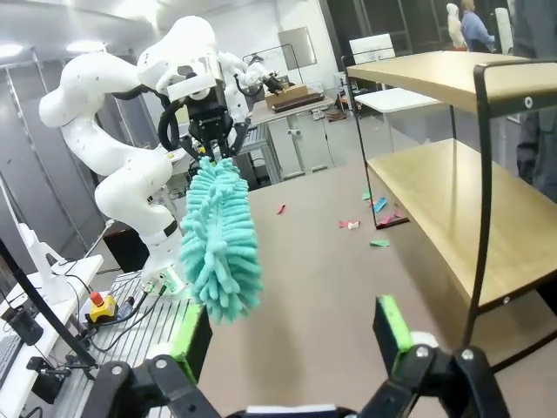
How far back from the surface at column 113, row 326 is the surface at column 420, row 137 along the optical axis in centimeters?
It's 235.5 centimeters deeper.
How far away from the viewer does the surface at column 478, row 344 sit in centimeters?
The camera is 35.1 centimeters from the surface at column 478, row 344.
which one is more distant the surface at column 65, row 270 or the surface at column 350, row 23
The surface at column 350, row 23 sits farther back.
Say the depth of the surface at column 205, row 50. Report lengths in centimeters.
I'd estimate 52.8 centimeters.
